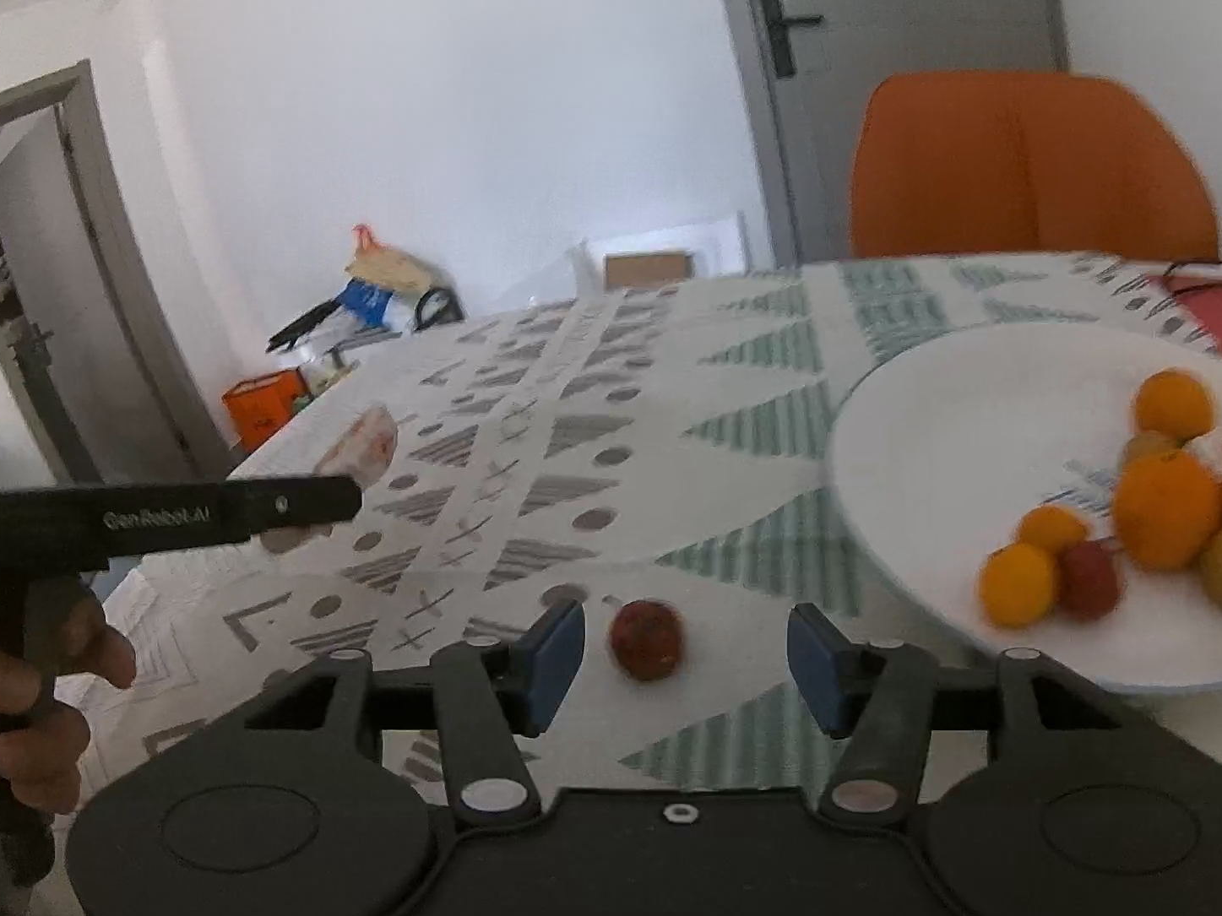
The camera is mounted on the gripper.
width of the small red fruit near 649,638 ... 2.4 centimetres
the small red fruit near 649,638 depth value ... 18.9 centimetres
